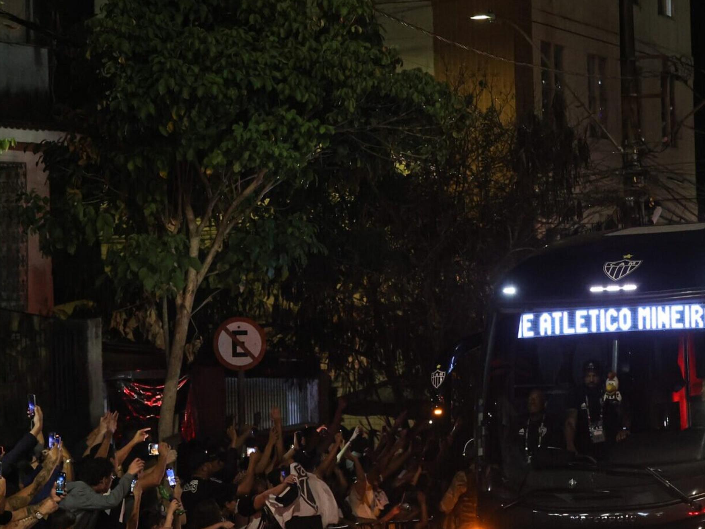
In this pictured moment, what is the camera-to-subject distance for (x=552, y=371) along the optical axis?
52.4ft

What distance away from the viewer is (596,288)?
52.6 ft

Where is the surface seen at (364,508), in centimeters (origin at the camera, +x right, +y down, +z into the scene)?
(12, 245, 1787)

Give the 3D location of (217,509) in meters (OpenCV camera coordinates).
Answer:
(-1.17, 2.12, 15.47)

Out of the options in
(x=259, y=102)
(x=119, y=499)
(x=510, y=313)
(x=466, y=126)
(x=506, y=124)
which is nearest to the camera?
(x=119, y=499)

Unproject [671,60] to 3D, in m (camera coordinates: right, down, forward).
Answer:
(6.90, -4.42, 38.31)

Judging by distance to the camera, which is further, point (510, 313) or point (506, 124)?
point (506, 124)

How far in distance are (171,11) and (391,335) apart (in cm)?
949

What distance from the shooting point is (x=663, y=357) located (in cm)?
1555

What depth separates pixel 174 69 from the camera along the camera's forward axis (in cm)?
2232

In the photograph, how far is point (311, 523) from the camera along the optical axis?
16183mm

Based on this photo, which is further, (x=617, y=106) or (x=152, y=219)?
(x=617, y=106)

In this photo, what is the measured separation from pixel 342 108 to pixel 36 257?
23.7ft

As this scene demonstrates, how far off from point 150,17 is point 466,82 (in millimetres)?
16023

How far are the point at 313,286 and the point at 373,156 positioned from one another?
5.49 metres

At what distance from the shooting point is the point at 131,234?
24.5 meters

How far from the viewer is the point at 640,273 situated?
15930 millimetres

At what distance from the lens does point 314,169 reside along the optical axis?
2477 centimetres

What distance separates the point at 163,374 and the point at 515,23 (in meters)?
15.8

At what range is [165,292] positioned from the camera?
23.3m

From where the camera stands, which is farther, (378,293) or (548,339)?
(378,293)

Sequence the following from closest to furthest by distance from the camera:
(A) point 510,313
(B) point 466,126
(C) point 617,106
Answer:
1. (A) point 510,313
2. (B) point 466,126
3. (C) point 617,106

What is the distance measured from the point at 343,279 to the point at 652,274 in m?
14.4
